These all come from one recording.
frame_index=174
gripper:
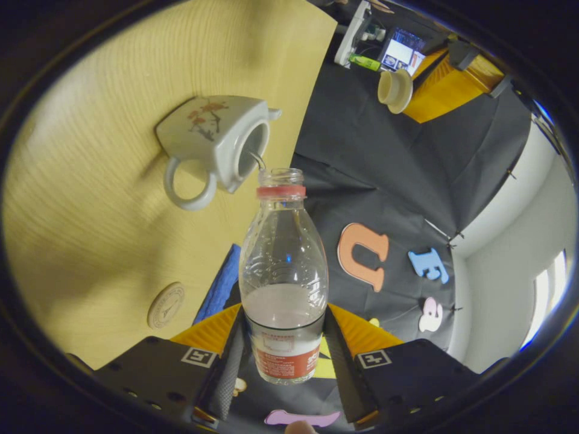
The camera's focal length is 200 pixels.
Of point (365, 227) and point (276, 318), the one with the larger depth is point (365, 227).
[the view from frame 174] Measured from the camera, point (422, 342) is 6.2 cm away.
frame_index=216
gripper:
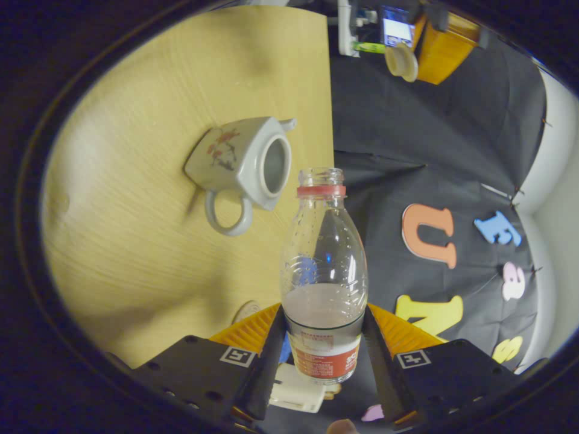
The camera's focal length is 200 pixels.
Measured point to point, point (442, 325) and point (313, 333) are 72.7 cm apart.
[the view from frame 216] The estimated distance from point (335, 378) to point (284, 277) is 11.1 cm.
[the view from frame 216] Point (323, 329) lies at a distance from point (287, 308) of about 2.7 cm.
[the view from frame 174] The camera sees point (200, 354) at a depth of 5.9 cm.
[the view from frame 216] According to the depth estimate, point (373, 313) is 10.9 cm from the camera.
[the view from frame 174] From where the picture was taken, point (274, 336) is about 9.9 cm away.
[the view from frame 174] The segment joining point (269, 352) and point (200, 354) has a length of 6.0 cm.
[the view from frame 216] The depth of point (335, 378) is 10.4 cm.
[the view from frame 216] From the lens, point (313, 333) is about 10.2 cm away.
